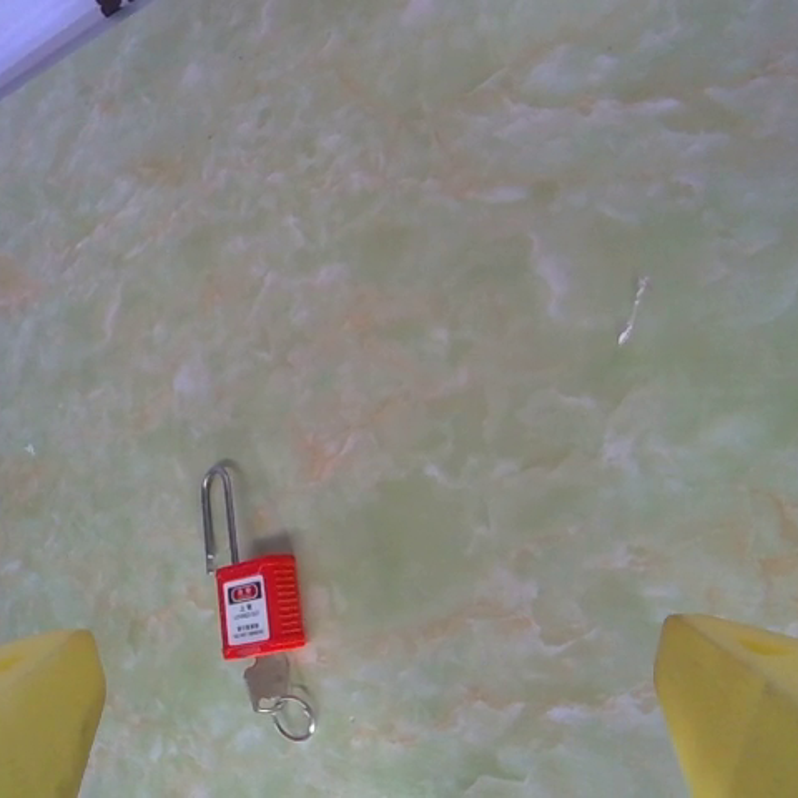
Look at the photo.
Suppose the image is cut in two down the middle and only the right piece is saved. Is the key located at <270, 679> in the saved piece? Answer: no
Which way should the padlock located at <260, 607> be pushed to move it toward the nearest side edge of the photo, left or right? Answer: left
